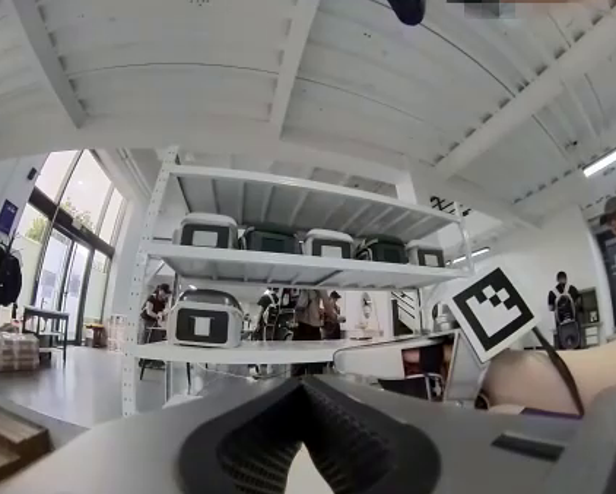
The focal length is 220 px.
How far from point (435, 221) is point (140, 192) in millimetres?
6669

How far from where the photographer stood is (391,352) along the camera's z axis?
19.2cm

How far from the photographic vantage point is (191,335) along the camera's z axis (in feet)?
2.57

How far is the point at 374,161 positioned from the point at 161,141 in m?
1.95

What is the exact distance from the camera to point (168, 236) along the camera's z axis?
5540 millimetres

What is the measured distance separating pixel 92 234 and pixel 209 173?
15.619ft

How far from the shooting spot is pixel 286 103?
59.80 inches

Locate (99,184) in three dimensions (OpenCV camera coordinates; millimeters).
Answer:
(-4559, -1533, 3675)

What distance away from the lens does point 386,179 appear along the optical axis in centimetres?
228.1

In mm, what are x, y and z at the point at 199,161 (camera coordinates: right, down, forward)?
(-2320, -1912, 4359)

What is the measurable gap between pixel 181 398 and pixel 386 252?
148.6 centimetres

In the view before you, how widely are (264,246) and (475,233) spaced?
4.76 metres

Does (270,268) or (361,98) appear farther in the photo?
(361,98)

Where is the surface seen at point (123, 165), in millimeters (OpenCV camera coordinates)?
(-3982, -1907, 3822)

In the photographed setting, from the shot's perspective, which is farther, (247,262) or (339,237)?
(339,237)

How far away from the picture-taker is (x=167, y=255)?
2.605 feet

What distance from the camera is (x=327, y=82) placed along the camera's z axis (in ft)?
5.04

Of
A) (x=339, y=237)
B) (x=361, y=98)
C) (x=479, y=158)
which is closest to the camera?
(x=339, y=237)

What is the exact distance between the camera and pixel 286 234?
1.14 meters

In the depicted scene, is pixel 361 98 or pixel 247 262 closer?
pixel 247 262

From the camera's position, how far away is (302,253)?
1174mm

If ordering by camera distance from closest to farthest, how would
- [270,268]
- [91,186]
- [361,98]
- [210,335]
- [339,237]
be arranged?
[210,335], [270,268], [339,237], [361,98], [91,186]

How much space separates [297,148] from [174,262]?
4.720 ft
